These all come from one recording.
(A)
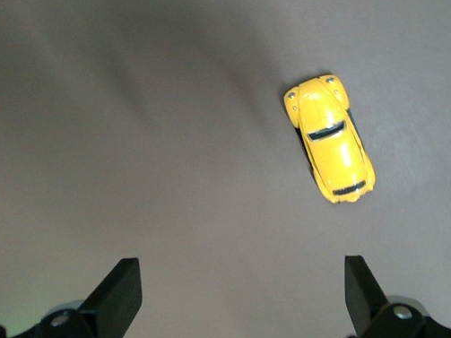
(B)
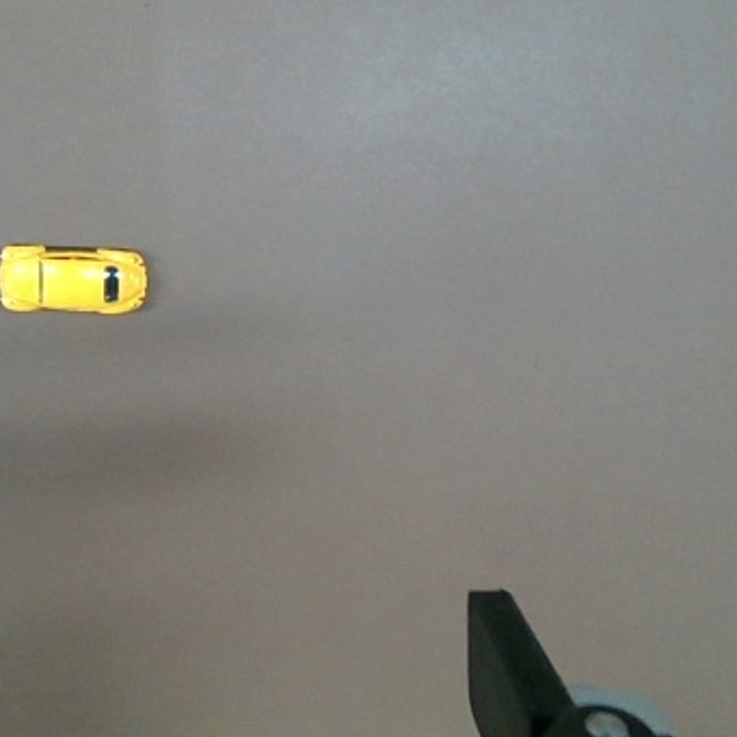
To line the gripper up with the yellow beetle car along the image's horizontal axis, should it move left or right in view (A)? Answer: Right.
